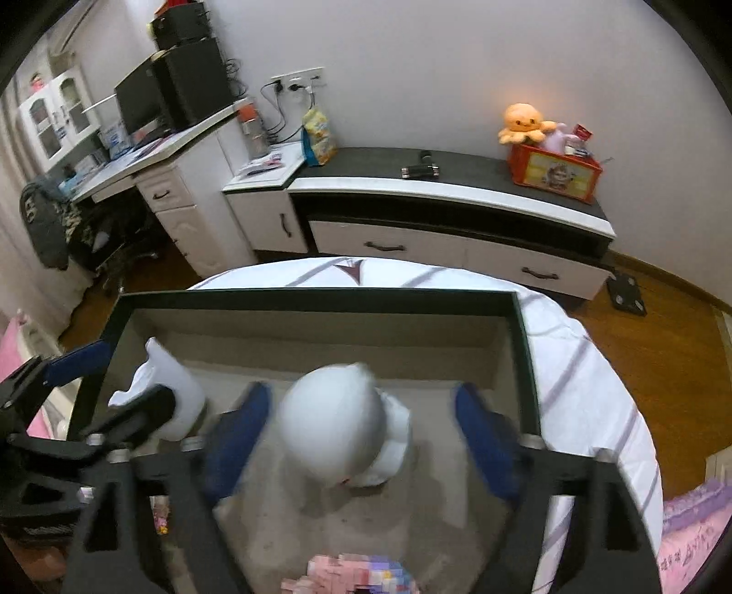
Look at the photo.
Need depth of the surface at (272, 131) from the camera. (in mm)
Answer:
~1042 mm
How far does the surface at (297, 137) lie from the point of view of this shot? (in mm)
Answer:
~1058 mm
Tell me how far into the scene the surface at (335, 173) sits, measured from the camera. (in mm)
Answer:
~922 mm
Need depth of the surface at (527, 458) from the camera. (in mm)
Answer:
~65 mm
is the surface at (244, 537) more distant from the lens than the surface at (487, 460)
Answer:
yes
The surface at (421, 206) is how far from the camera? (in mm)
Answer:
~839 mm
